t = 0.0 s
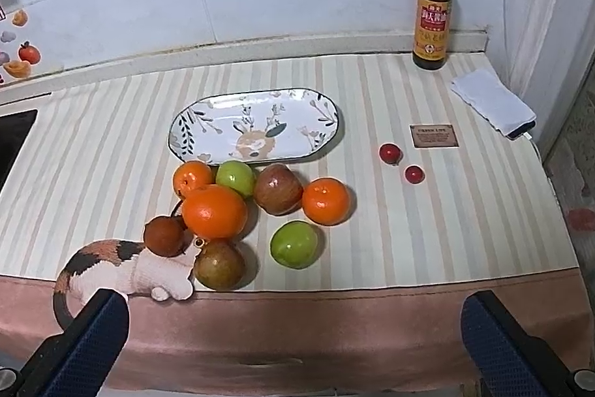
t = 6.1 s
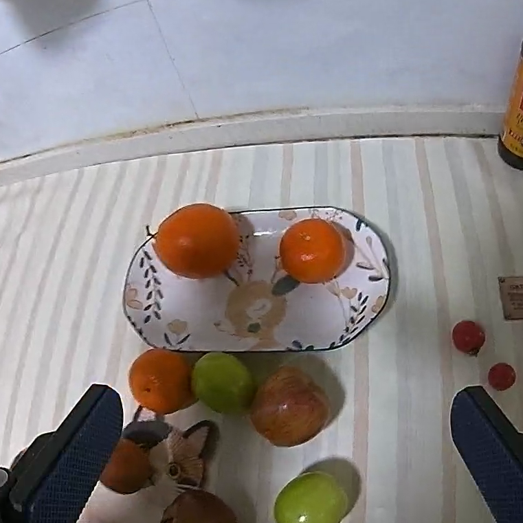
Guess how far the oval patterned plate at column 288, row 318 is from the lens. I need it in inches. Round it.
16
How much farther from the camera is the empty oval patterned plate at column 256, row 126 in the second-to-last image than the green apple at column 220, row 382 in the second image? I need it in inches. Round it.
12
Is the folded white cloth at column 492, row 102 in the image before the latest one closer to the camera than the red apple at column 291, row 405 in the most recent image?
no
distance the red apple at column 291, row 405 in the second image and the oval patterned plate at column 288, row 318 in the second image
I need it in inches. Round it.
4
